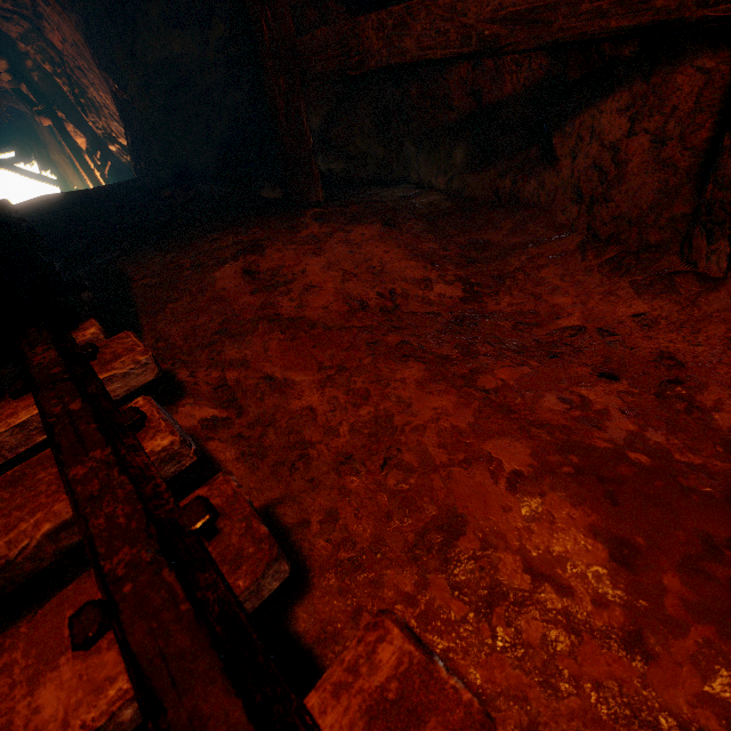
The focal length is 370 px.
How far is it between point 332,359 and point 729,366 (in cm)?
123

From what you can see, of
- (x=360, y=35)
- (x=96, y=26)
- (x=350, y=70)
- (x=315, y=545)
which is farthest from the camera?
(x=96, y=26)

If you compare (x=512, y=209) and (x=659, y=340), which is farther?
(x=512, y=209)

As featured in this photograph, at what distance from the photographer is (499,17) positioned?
1480 mm

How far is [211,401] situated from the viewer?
1.39 metres

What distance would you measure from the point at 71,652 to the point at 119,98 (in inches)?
272

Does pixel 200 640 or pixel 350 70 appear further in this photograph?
pixel 350 70

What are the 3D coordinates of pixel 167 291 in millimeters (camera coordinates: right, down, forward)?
(-1086, -404, 2004)

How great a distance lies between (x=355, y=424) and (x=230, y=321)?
932 mm

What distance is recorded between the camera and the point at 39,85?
7395mm

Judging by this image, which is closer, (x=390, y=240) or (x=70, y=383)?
(x=70, y=383)

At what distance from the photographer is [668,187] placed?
134 centimetres

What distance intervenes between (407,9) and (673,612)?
239 centimetres

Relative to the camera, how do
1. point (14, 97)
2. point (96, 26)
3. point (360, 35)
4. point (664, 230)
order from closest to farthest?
1. point (664, 230)
2. point (360, 35)
3. point (96, 26)
4. point (14, 97)

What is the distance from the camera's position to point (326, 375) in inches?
55.3

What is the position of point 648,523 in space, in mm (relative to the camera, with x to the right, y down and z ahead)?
(590, 330, 762)

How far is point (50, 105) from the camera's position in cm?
769

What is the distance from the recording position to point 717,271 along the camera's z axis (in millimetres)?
1208

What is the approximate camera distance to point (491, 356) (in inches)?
50.3

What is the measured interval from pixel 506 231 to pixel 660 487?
5.04ft

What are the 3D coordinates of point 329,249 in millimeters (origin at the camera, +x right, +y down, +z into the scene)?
(-201, -647, 2041)

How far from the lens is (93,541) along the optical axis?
1.90 ft

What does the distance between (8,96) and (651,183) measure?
13272 mm
